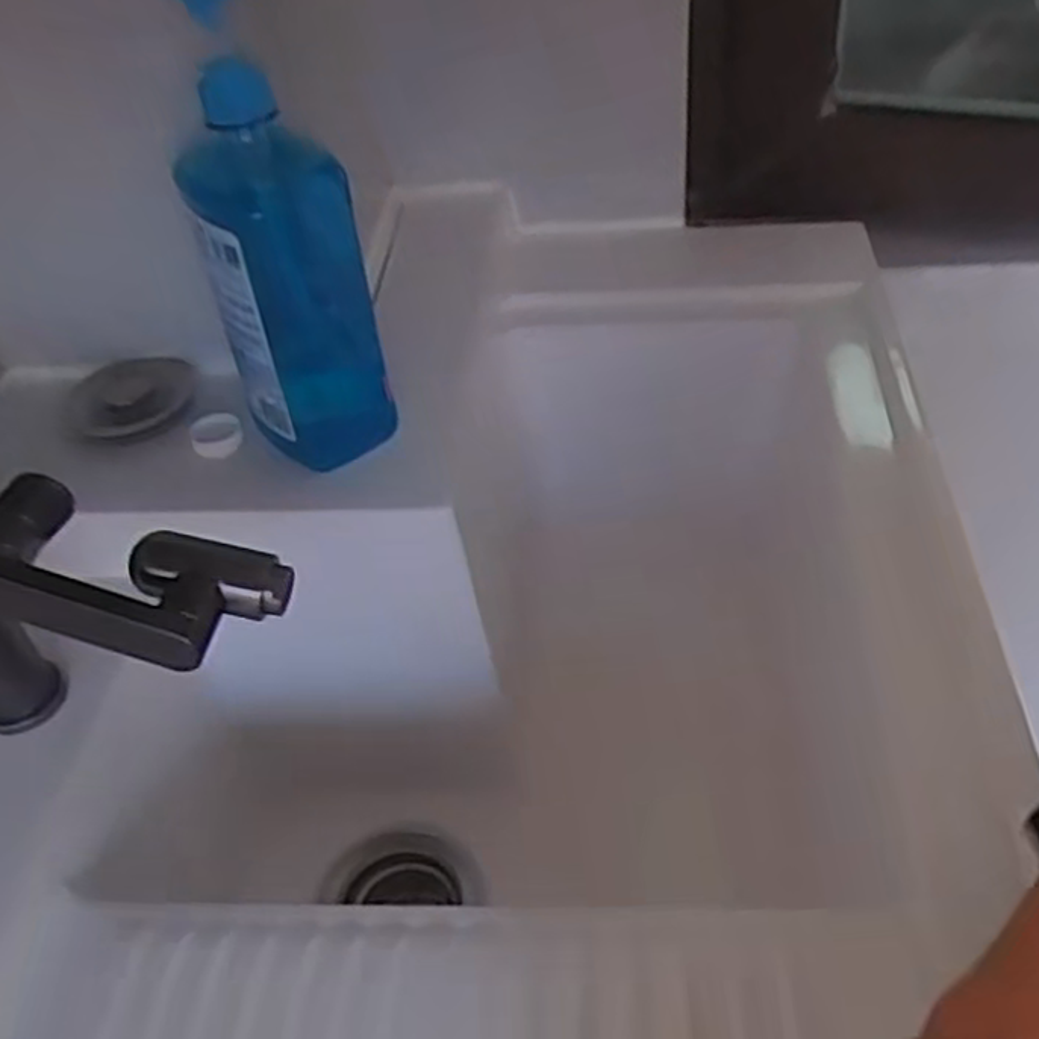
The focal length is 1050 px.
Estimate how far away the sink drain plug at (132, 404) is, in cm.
67.1
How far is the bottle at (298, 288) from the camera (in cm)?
57.5
